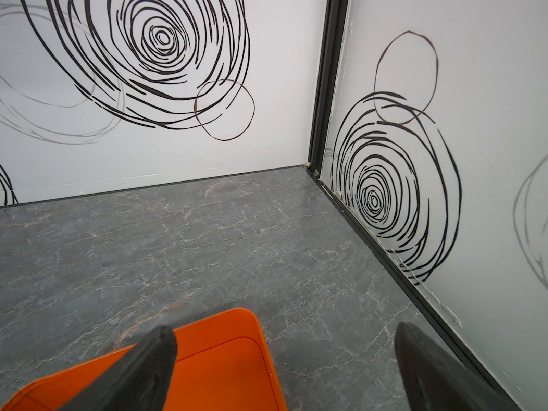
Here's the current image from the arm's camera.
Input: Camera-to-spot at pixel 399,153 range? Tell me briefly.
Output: Close to 35.0 cm.
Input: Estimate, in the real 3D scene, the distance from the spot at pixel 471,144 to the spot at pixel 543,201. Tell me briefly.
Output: Somewhere around 8.4 cm.
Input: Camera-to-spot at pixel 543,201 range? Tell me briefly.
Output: Maybe 20.0 cm.
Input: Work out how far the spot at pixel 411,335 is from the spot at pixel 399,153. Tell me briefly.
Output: Somewhere around 32.9 cm.
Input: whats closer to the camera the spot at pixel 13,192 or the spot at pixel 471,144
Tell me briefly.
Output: Going with the spot at pixel 471,144.
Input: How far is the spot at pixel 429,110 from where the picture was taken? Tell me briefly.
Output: Approximately 29.4 cm.
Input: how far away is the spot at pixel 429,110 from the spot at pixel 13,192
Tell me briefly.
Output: roughly 71.8 cm
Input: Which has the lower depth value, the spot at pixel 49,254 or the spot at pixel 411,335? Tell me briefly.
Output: The spot at pixel 411,335 is nearer the lens.
